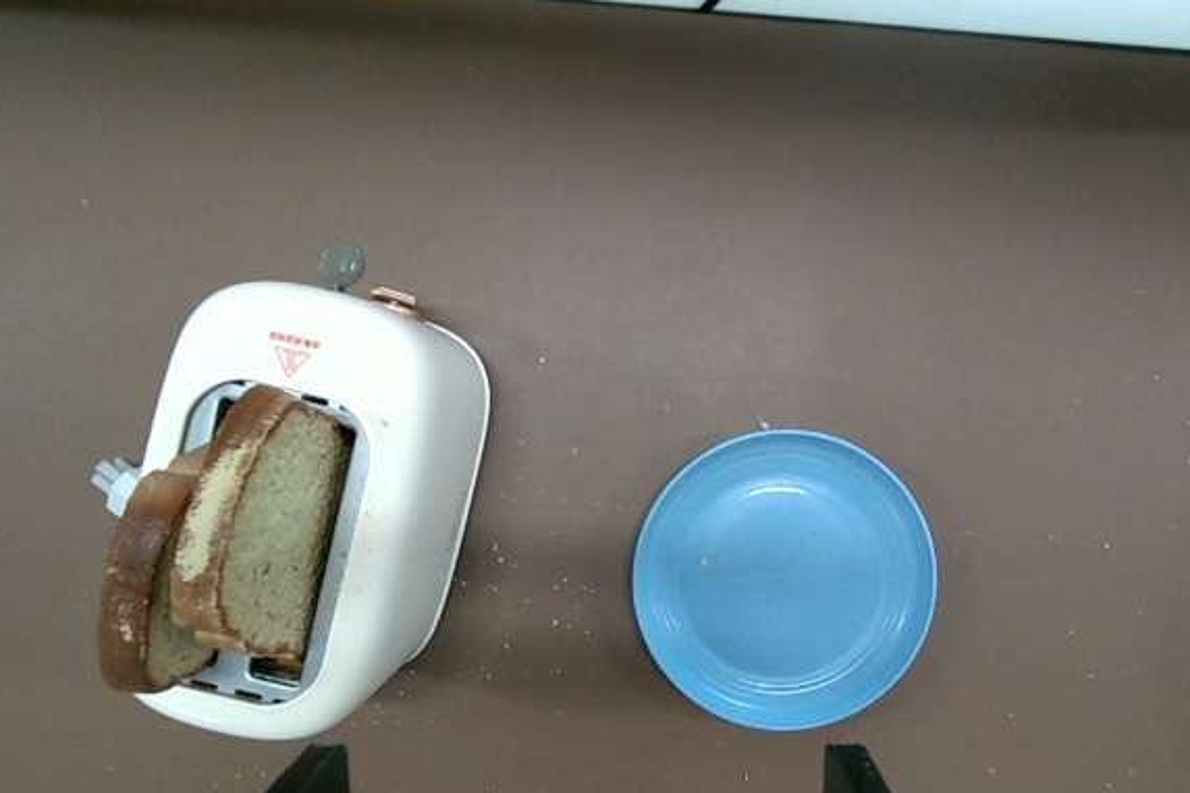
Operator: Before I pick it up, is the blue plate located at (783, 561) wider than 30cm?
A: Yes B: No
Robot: B
